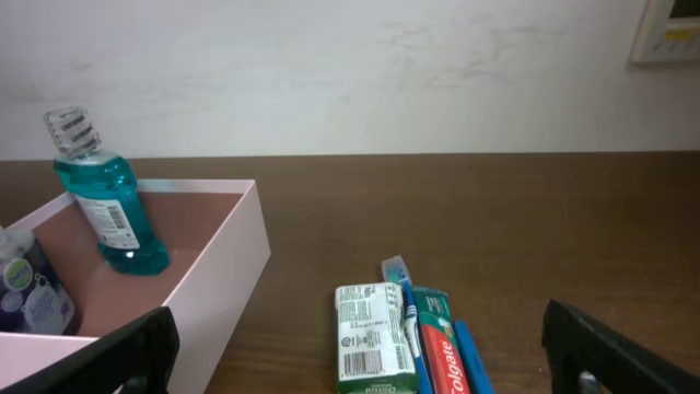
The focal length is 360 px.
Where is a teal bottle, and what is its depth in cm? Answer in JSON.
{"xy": [95, 174], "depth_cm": 31.2}
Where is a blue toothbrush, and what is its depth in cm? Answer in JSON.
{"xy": [395, 271], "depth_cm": 34.3}
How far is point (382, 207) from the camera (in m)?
0.474
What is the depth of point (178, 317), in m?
0.226
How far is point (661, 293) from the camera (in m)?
0.317
